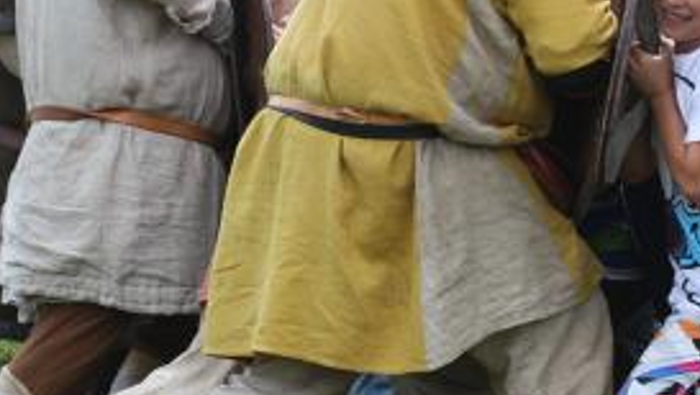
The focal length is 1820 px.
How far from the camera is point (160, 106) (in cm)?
484

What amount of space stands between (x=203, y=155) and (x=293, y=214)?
866 mm

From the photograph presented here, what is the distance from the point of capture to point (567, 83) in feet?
13.0

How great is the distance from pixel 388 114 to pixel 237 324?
62 cm

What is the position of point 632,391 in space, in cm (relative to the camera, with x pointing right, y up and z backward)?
(63, -43, -412)

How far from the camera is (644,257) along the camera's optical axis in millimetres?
4500

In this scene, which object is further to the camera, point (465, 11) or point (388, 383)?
point (388, 383)

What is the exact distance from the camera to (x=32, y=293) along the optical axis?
4.85 metres

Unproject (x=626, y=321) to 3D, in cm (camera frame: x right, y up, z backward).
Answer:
(70, -32, -467)

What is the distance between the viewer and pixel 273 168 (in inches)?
167

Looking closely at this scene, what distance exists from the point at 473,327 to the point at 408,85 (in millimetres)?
552

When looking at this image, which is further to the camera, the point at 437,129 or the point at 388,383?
the point at 388,383

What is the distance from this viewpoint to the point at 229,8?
4914mm

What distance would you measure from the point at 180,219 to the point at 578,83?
1.33 m

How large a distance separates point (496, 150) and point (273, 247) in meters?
0.55

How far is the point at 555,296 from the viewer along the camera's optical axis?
4.09 metres

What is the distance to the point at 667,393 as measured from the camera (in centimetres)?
410

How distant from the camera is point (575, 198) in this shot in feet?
13.8

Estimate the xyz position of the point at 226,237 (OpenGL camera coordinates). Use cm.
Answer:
(-29, -9, -431)

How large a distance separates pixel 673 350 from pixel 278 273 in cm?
90

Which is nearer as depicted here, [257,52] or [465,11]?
[465,11]
